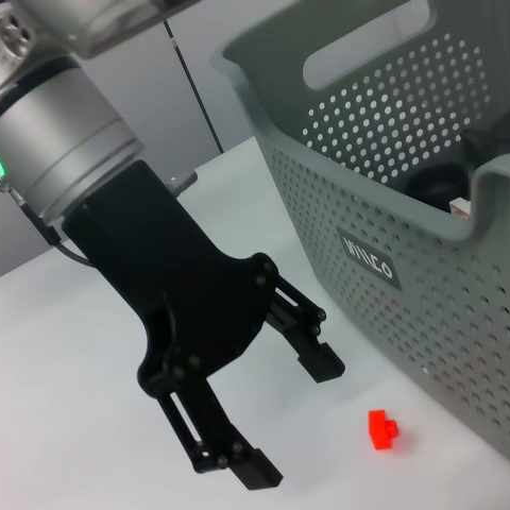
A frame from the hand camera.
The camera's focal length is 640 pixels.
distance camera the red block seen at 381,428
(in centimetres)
Maybe 36.1 centimetres.
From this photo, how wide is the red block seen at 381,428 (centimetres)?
It measures about 1.6 centimetres.
